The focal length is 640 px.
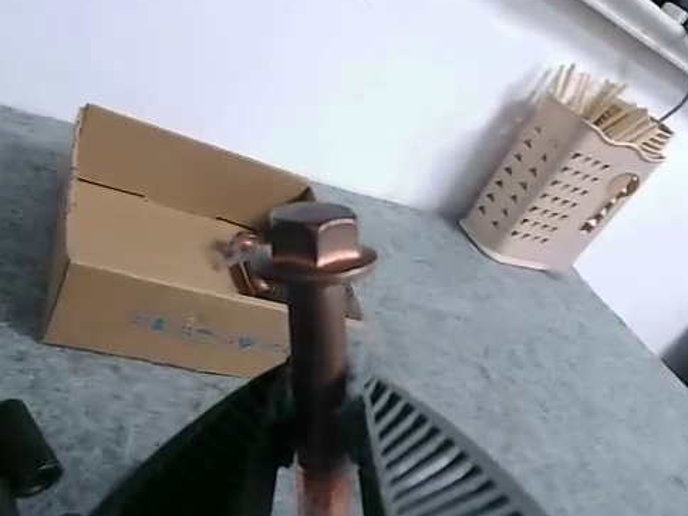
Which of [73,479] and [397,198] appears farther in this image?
[397,198]

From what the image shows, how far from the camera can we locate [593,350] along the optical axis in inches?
22.57

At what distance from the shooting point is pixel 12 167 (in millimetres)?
376

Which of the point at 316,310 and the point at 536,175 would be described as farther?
the point at 536,175

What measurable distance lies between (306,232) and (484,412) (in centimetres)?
34.0

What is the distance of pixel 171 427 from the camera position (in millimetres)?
277

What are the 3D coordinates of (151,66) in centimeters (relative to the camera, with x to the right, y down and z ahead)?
(-13.1, -13.0, 44.3)

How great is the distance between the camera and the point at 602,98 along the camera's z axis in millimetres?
575

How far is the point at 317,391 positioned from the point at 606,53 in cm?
56.1

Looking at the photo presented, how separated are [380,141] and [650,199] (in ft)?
1.114

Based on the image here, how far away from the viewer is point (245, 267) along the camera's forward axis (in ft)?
1.339

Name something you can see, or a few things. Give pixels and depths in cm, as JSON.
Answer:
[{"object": "copper bolt", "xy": [317, 415], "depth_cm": 11.3}]

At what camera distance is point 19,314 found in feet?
0.943

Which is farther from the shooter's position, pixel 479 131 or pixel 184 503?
pixel 479 131

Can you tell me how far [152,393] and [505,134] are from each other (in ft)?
1.396

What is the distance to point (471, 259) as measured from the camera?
60.7 cm

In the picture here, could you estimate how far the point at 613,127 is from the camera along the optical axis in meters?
0.572

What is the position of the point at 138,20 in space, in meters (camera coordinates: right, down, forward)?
(-0.132, -0.152, 0.421)
